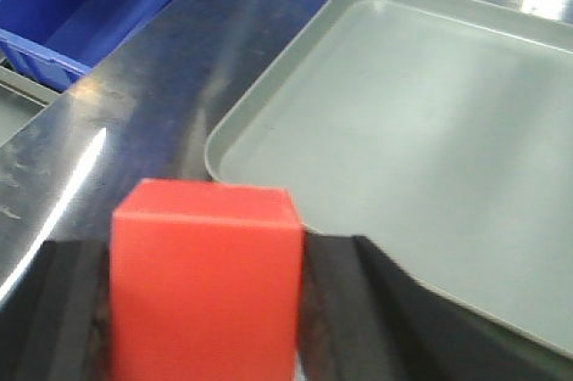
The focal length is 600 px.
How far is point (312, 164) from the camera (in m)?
0.38
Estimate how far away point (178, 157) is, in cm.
38.5
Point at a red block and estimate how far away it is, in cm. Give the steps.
Location: (206, 255)
Endpoints: (112, 285), (298, 298)
Size in the image = sqrt((298 - 112)^2 + (298 - 285)^2) = 186 px
Real size ≈ 3.2 cm
Distance = focal length * real size / size in the image = 600 * 3.2 / 186 = 10.3 cm
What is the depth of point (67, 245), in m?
0.11
